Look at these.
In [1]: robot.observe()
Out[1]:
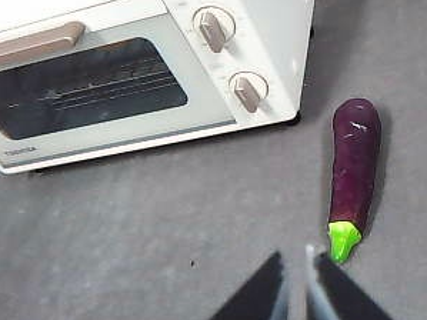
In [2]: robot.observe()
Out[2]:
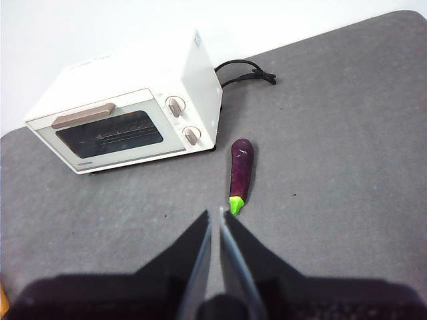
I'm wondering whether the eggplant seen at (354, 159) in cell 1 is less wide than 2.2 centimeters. No
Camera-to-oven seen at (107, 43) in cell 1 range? The depth at the oven seen at (107, 43) in cell 1 is 57.8 centimeters.
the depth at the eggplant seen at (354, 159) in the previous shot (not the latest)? Relative to the camera, the eggplant seen at (354, 159) in the previous shot (not the latest) sits at a depth of 55.2 centimeters.
